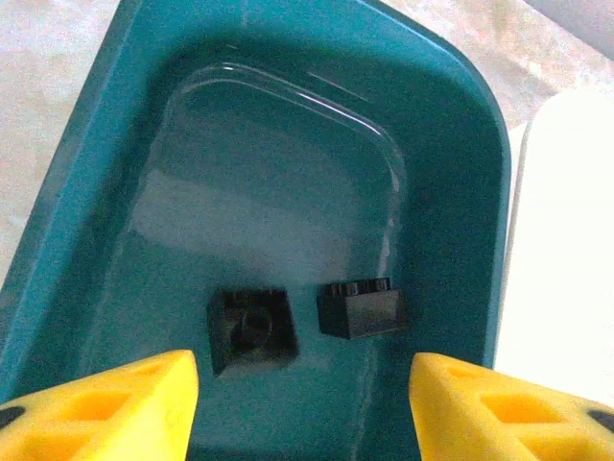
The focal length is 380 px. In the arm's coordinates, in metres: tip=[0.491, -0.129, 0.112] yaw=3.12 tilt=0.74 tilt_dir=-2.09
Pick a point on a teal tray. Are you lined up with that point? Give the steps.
Teal tray: at (293, 146)
Where the gripper would land if lowered straight down: (234, 342)
Offset right in the picture ≈ 0.031 m
Offset up in the picture ≈ 0.097 m
Picture right, in the arm's axes = (cos(yaw), sin(yaw)) = (cos(3.12), sin(3.12)) = (-1.000, 0.022)
Picture up, in the arm's axes = (-sin(yaw), cos(yaw)) = (-0.022, -1.000)
Move = offset right · picture right + offset up · picture up = 0.031 · (-1.000, 0.022) + 0.097 · (-0.022, -1.000) = (-0.033, -0.096) m
Goal = tip + move = (0.491, -0.129) + (-0.033, -0.096) = (0.458, -0.225) m
Length of the move = √((-0.033)² + (-0.096)²) = 0.102 m
Lined up (within 0.02 m)? 0.102 ≥ 0.02, so no
